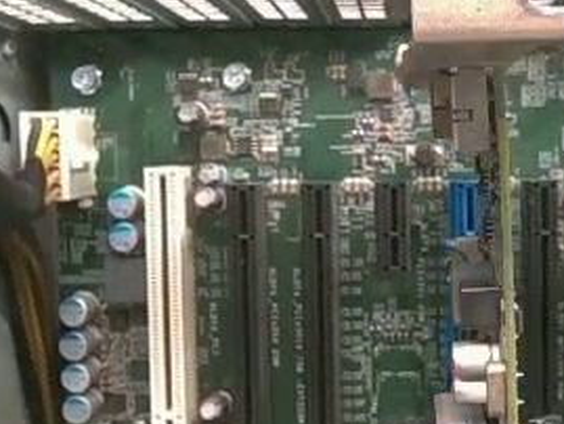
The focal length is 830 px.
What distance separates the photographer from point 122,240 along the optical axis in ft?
0.77

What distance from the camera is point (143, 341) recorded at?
24.5 centimetres

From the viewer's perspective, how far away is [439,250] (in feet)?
0.76

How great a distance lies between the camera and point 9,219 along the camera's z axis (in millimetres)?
188

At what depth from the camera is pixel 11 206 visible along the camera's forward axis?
18.6 cm

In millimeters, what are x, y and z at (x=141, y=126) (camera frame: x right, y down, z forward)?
(-38, -24, 241)

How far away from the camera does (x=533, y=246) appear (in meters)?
0.22

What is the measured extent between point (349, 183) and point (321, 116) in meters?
0.02

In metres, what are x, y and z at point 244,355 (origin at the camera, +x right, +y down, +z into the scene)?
(-0.010, 0.040, 0.237)

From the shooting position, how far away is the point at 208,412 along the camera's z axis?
0.758ft

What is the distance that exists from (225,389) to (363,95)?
0.09 meters

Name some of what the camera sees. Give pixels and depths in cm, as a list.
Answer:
- green motherboard (282, 101): 23.5 cm

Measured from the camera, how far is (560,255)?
0.738 feet

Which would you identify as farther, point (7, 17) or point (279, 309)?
point (279, 309)

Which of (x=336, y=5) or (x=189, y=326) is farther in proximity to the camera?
(x=189, y=326)

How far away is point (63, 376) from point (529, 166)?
142mm

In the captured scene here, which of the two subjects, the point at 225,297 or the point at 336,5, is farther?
the point at 225,297

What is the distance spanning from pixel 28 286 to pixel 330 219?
3.18 inches
